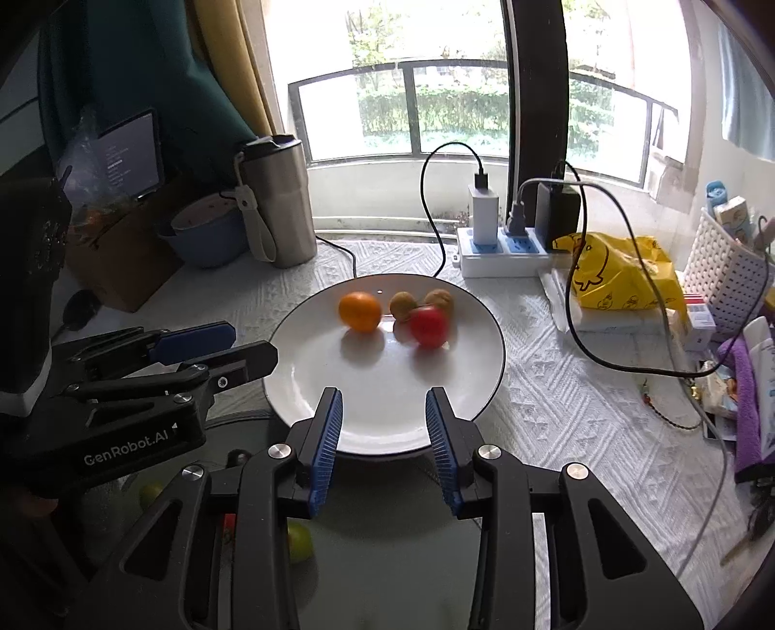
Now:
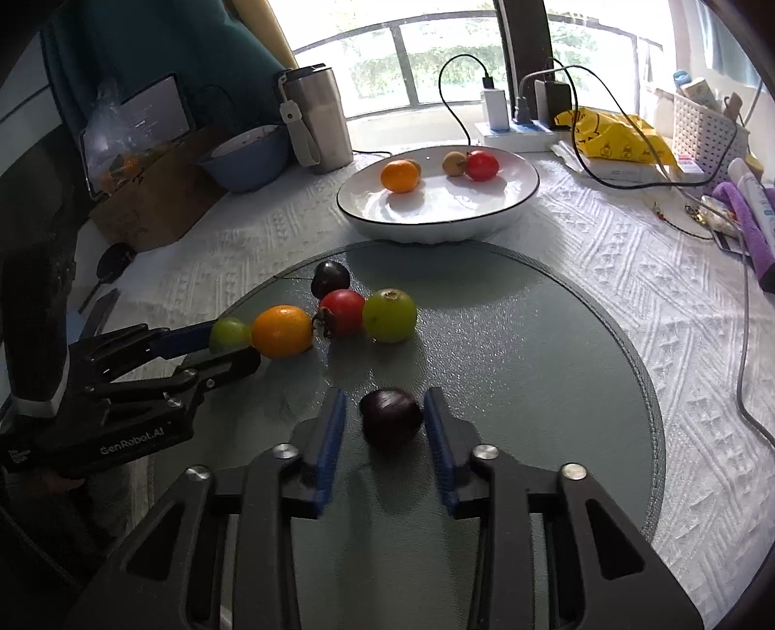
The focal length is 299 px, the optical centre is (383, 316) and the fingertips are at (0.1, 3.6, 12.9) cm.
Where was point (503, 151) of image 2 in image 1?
[472, 299]
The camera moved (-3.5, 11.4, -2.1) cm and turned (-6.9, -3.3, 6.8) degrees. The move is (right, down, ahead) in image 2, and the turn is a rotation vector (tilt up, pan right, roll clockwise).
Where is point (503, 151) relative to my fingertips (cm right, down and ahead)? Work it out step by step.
In image 1: (472, 299)
Lens distortion: too large to triangulate
Depth ≈ 24.6 cm
Right of the camera ≈ 11.9 cm
Down from the camera ≈ -16.3 cm
Offset = (right, down, depth) - fingertips = (11.9, -16.3, 24.6) - (0.1, 3.6, 12.9) = (11.8, -19.9, 11.7) cm
If I closed now, would that point be between the fingertips? no
